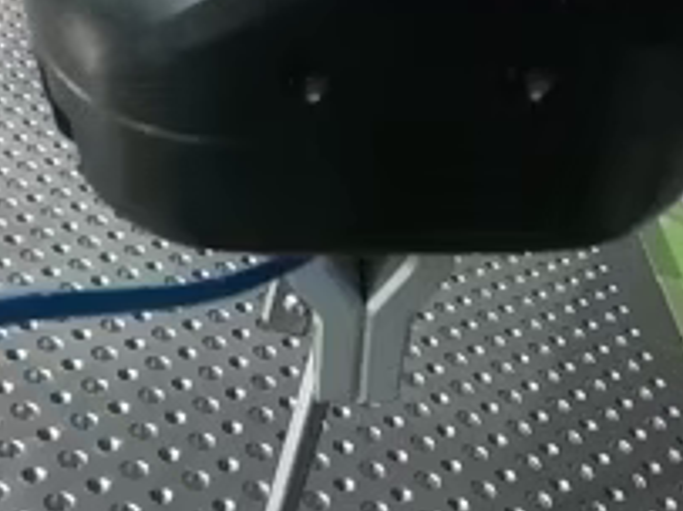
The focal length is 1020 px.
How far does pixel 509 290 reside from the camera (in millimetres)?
489

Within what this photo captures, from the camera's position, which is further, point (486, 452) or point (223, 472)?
point (486, 452)

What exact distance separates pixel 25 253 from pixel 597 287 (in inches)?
10.76

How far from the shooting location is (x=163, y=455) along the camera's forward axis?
33.3 centimetres

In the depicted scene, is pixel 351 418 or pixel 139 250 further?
pixel 139 250

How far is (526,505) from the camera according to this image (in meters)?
0.353

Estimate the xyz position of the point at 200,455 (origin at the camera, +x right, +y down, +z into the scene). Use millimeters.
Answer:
(-47, 67, 334)

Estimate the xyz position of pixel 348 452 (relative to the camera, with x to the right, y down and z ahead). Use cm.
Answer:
(0.2, 6.9, 35.4)

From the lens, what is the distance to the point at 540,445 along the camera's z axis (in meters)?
0.386

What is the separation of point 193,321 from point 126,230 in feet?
0.241

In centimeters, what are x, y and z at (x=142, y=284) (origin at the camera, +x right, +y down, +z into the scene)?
(-8.2, 1.2, 41.9)

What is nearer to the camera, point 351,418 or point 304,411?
point 304,411

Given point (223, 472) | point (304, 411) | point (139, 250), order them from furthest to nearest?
point (139, 250), point (223, 472), point (304, 411)

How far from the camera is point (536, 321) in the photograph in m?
0.468

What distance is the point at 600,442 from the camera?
1.299 feet

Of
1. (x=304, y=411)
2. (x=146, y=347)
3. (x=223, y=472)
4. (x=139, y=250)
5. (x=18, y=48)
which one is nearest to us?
(x=304, y=411)

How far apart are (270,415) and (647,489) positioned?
0.141 metres

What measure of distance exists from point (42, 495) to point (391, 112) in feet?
0.823

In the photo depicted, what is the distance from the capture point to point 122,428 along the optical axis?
33.6cm

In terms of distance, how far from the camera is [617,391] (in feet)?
1.417

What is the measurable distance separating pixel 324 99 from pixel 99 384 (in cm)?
29.2

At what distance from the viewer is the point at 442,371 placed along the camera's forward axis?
0.415 m
